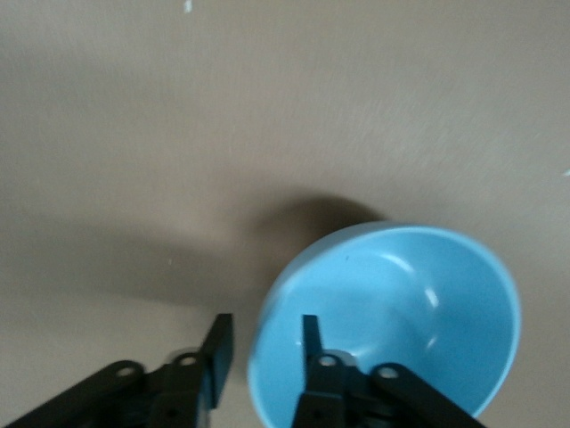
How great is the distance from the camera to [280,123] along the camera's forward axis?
172mm

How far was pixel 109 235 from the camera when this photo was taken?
17.5 cm

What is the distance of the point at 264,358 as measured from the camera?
6.49 inches

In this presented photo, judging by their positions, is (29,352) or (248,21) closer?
(248,21)

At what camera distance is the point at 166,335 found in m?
0.20

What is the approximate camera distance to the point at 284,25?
0.525ft

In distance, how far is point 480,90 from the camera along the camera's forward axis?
0.603ft

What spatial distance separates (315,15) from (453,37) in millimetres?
73

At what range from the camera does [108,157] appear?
0.539 feet

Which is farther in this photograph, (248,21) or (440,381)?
(440,381)

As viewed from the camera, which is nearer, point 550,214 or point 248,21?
point 248,21

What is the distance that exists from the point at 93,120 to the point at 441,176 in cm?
18.2

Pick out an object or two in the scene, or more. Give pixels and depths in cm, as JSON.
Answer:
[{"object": "blue bowl", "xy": [392, 321], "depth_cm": 20.2}]

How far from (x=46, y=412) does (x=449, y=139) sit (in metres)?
0.21

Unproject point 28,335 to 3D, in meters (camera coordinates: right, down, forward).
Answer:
(-0.139, 0.063, 0.183)

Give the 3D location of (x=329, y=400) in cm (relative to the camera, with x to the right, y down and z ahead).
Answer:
(1.1, 4.8, 9.1)

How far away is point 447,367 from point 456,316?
0.03 m

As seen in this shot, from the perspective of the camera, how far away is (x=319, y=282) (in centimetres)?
19.1
